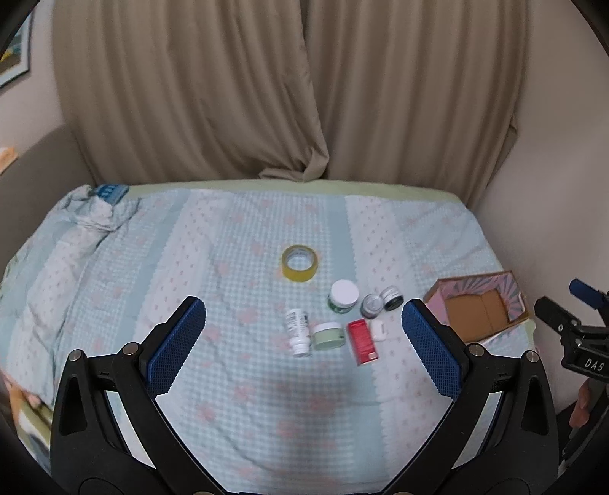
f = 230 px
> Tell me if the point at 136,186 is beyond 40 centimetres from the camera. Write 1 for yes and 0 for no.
1
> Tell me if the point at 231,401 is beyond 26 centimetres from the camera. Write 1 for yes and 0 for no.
1
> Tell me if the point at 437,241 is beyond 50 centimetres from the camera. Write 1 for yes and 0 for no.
1
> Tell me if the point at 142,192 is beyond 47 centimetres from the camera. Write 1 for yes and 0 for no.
1
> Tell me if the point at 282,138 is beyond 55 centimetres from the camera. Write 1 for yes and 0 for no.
1
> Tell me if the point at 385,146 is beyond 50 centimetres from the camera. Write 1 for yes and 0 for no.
1
